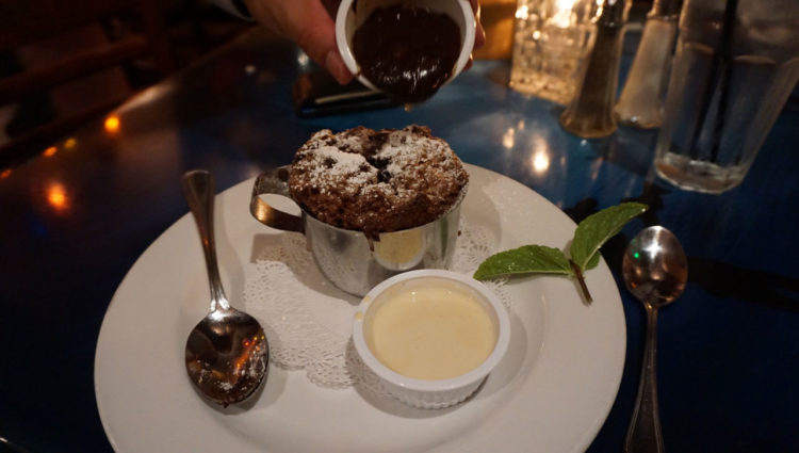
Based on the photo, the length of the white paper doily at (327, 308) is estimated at 0.12 m.
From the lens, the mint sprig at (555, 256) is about 0.30 m away.
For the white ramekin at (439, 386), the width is 0.06 m.
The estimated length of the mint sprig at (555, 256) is 0.09 m.
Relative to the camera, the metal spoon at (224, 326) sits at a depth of 0.28 m.
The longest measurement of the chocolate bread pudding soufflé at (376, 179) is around 0.09 m.
